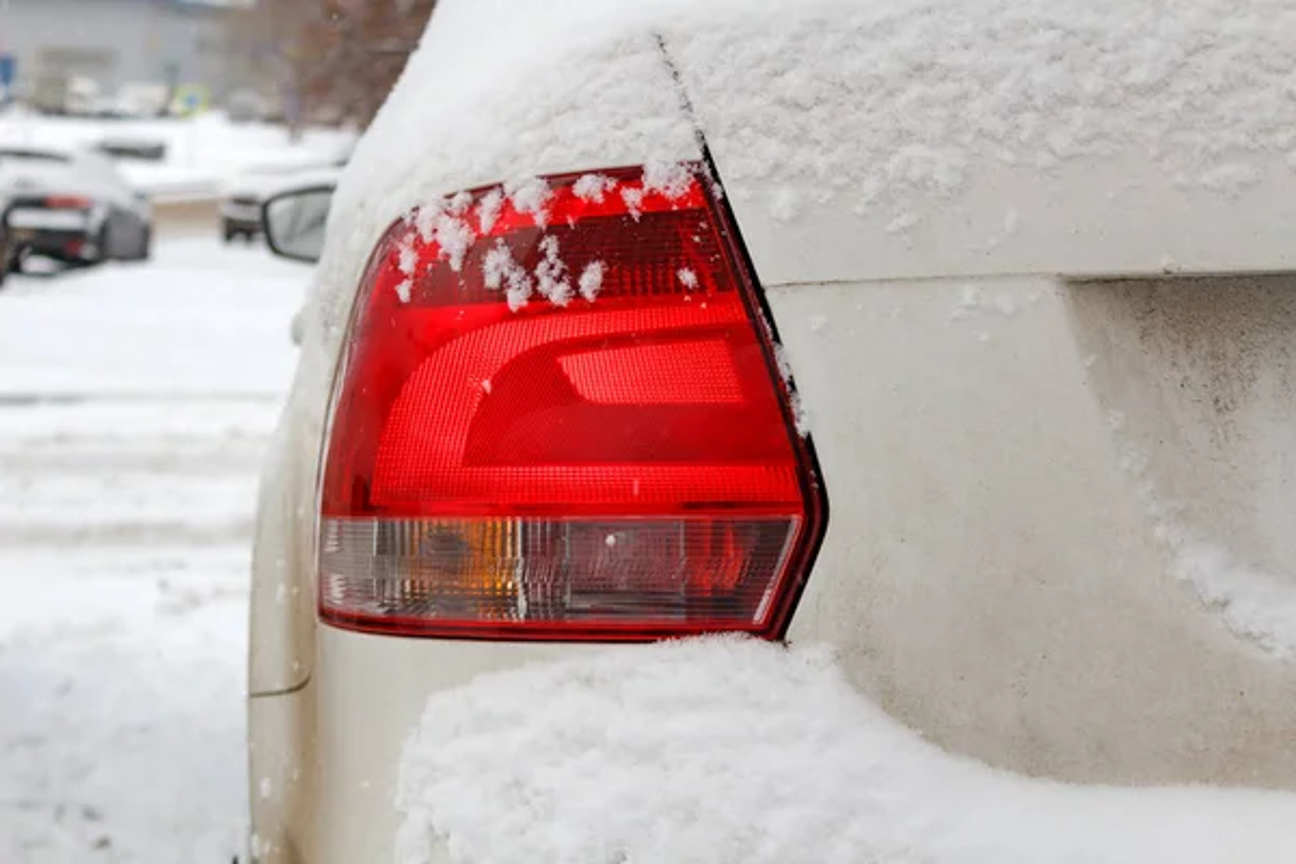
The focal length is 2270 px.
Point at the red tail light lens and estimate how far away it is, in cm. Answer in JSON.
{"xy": [562, 426], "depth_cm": 151.7}
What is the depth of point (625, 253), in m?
1.512
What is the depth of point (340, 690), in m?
1.572
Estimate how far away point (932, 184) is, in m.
1.471
